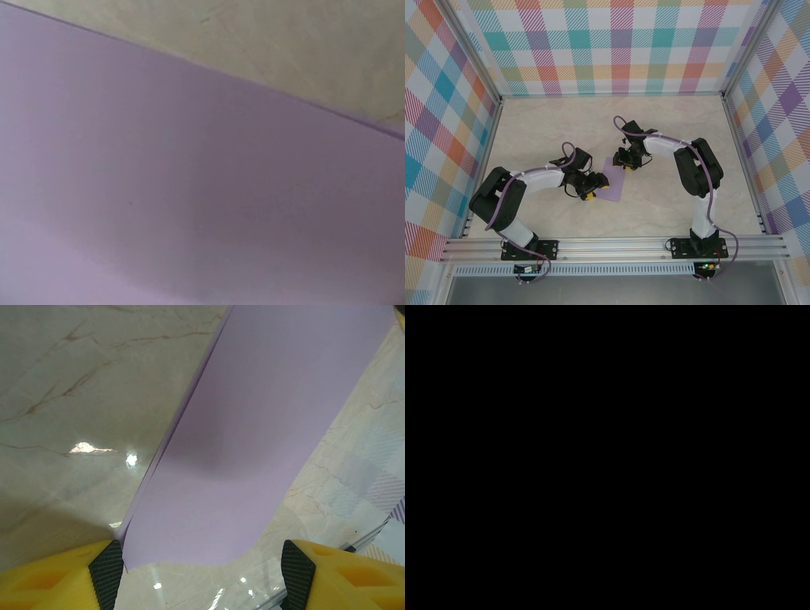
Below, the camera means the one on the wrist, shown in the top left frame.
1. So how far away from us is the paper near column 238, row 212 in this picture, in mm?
90 mm
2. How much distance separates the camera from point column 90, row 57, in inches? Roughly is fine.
4 in
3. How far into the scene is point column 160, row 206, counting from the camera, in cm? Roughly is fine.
10 cm
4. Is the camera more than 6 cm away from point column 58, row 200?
yes
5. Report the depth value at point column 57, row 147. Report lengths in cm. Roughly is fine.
10 cm
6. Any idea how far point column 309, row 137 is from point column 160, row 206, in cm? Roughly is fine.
3 cm
